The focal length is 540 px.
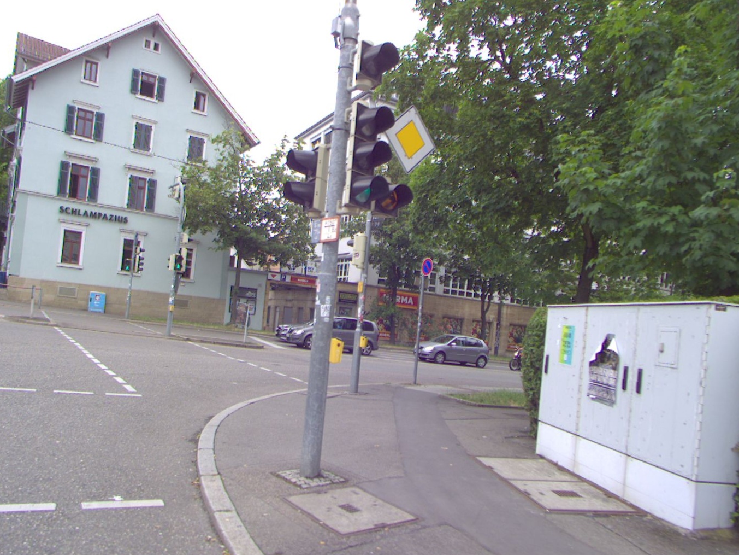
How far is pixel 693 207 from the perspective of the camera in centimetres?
583

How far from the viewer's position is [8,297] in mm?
27116

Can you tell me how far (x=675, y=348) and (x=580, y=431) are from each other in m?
1.49

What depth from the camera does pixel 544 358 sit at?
22.4 feet

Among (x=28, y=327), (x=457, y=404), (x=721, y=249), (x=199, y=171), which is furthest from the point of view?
(x=199, y=171)

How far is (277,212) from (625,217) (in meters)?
23.5

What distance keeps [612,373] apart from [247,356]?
12.9 meters

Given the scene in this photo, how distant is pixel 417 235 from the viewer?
667 inches

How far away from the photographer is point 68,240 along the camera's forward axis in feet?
94.6

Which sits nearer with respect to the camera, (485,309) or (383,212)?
(383,212)

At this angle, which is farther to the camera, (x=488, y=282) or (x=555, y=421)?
(x=488, y=282)

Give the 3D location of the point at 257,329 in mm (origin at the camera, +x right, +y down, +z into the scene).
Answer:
(-7256, 3260, 34188)

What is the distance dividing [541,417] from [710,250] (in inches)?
112

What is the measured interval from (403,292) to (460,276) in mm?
4924

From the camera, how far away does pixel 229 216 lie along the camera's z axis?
29.3m

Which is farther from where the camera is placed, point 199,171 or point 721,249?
point 199,171

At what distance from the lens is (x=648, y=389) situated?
474 centimetres

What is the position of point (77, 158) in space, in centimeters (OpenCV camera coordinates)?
(-1602, -629, 2903)

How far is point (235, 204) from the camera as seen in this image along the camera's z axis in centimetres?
3022

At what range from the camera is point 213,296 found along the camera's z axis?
32.7 meters

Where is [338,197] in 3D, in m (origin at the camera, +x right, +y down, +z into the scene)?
(-0.27, -0.64, 4.59)

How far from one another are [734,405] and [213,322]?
3110 cm

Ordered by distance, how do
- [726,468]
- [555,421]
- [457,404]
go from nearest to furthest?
[726,468], [555,421], [457,404]
